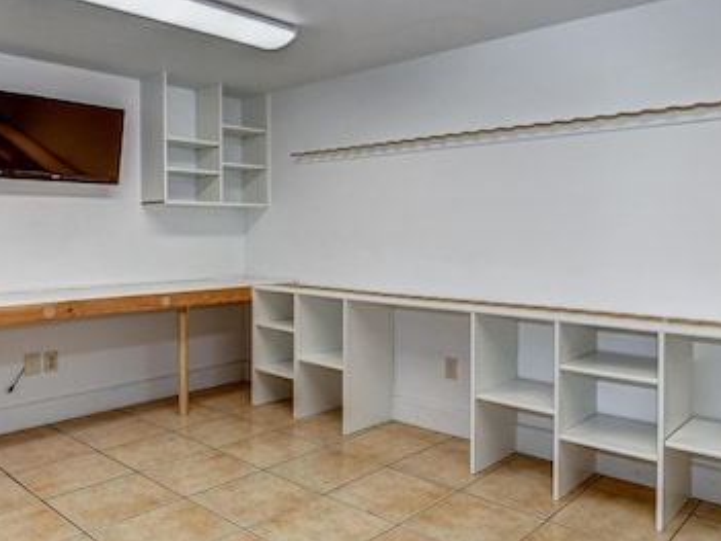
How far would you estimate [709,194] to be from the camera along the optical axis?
2.94 metres

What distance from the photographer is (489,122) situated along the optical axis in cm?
374

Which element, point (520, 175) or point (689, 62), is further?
point (520, 175)

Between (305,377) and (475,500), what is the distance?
1.58 meters

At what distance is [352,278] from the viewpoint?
4619mm

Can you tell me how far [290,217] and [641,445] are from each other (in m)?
3.02

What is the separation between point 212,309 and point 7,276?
4.97 feet

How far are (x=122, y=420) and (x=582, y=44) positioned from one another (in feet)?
12.0

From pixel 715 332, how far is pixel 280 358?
3.00 metres

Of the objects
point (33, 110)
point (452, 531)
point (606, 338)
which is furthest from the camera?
point (33, 110)

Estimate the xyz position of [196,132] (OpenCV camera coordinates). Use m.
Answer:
(-1.26, -1.07, 5.01)

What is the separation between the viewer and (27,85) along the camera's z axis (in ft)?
13.6

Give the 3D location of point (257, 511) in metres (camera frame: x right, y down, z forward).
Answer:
(-0.46, 1.07, 3.05)

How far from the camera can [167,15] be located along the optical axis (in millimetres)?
2995

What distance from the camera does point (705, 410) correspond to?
305 cm

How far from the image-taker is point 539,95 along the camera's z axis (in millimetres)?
3500

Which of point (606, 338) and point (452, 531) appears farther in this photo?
point (606, 338)

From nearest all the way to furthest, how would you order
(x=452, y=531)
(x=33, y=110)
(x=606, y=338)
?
(x=452, y=531) < (x=606, y=338) < (x=33, y=110)

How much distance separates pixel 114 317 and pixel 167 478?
1.64 m

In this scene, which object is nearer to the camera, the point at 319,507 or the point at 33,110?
the point at 319,507

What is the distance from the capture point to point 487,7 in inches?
122

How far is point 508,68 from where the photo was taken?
3.62 meters

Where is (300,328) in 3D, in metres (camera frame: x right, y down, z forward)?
(-0.39, 0.37, 4.38)
